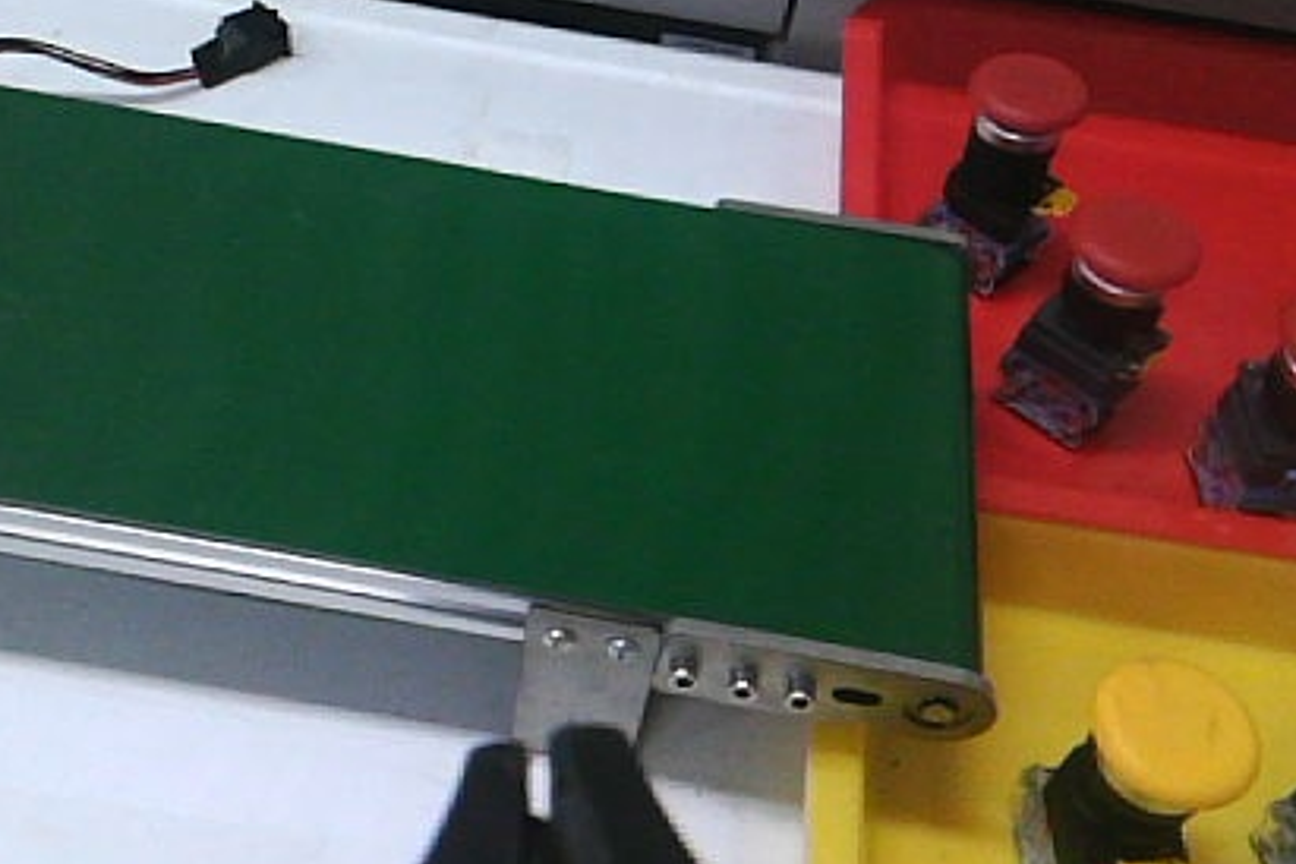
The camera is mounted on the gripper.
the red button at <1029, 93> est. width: 3.6cm.
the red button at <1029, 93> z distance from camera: 50.1cm.
